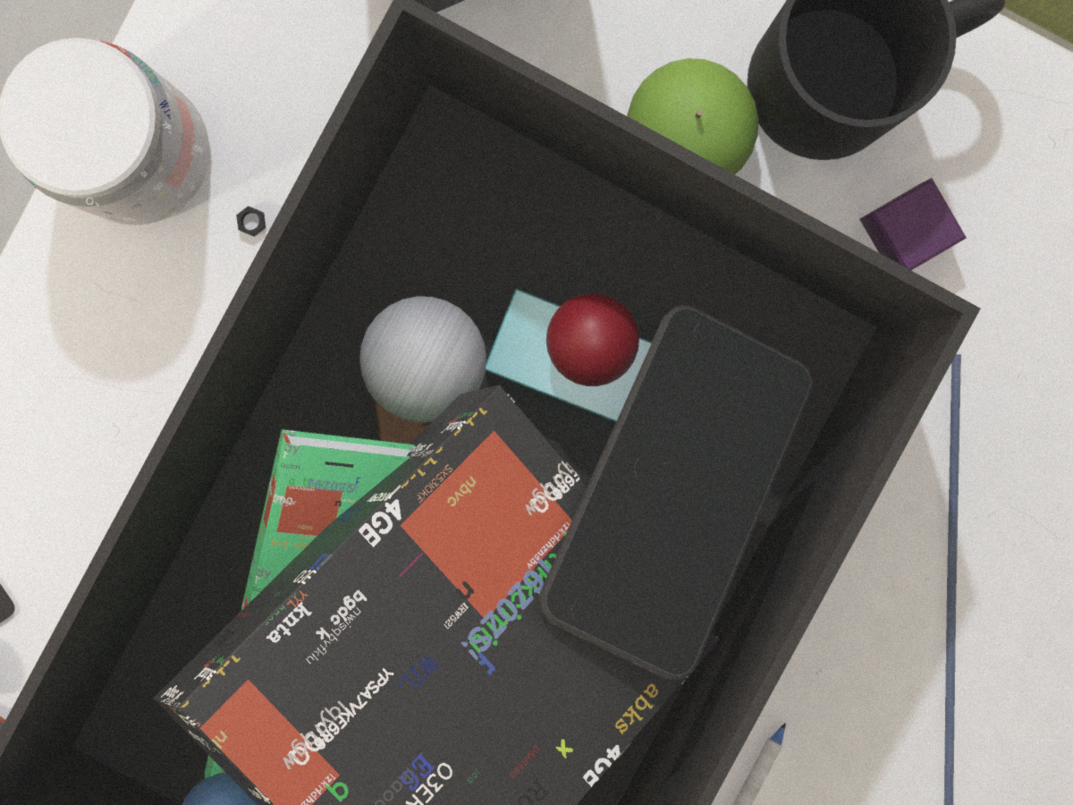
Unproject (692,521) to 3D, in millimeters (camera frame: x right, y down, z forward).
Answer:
(64, 49, 694)

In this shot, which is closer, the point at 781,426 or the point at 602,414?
the point at 781,426

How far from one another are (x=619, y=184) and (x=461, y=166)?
7.8 centimetres

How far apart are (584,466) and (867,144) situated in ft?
0.674

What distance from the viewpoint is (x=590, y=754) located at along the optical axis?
2.253 feet

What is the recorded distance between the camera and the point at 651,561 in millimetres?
687

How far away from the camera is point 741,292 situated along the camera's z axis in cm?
83.1

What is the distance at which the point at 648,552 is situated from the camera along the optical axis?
68.8cm

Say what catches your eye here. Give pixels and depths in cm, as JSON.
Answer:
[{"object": "box", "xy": [423, 642], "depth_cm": 66.2}, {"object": "mug", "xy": [854, 68], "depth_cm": 82.9}]

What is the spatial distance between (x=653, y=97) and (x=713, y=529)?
0.212 metres

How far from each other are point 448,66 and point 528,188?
0.338ft

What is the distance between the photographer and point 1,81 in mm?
1721

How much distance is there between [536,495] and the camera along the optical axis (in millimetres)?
686

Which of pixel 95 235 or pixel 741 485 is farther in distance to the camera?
pixel 95 235

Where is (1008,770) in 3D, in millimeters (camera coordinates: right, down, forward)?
(233, 182, 837)

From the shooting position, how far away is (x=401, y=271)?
83.1cm

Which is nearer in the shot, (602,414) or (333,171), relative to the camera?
(333,171)

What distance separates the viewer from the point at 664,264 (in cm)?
83.1
